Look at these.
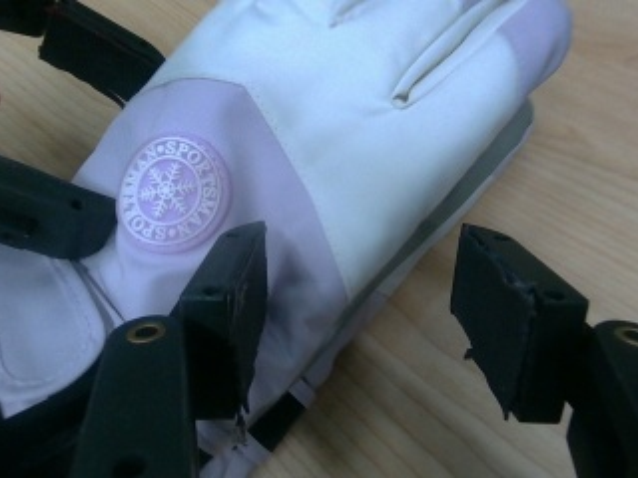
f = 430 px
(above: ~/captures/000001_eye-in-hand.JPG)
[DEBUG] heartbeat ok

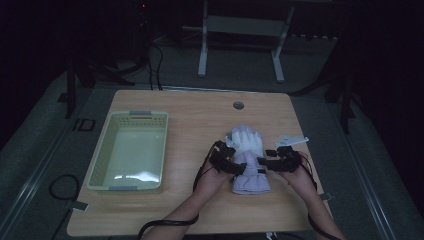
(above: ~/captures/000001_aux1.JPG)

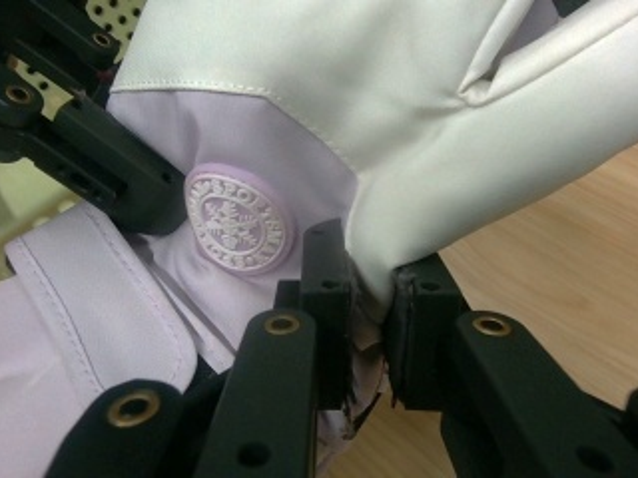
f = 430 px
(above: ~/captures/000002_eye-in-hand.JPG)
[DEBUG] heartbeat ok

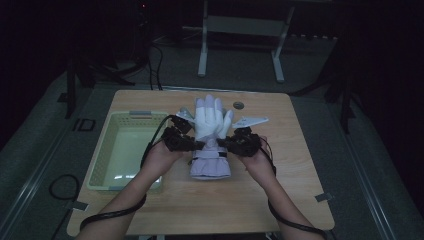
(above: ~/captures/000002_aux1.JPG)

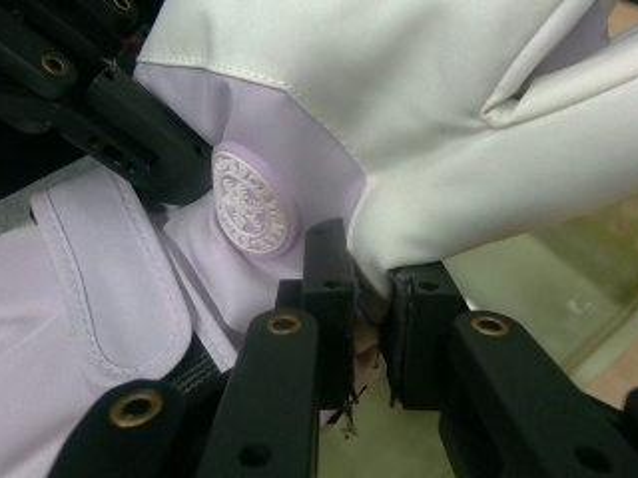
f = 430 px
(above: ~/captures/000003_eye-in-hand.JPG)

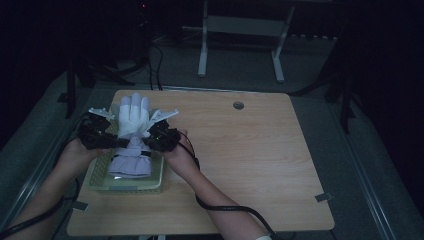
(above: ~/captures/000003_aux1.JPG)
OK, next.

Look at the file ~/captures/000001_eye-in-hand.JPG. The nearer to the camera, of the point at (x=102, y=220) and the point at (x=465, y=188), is the point at (x=102, y=220).
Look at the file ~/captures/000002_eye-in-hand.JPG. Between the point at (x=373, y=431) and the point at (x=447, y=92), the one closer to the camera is the point at (x=447, y=92).
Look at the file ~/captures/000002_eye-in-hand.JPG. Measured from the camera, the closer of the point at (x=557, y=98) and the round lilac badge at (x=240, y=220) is the point at (x=557, y=98).
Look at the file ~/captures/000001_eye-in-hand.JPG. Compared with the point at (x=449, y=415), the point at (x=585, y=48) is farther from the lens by 7.2 centimetres.
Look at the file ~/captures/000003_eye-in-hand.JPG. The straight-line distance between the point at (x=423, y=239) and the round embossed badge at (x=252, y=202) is 3.7 centimetres.
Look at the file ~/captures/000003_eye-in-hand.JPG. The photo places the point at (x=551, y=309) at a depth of 22.6 centimetres.
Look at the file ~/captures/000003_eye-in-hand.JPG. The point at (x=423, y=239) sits 8.6 centimetres from the camera.
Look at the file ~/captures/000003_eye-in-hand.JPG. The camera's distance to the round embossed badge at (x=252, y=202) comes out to 9.5 centimetres.
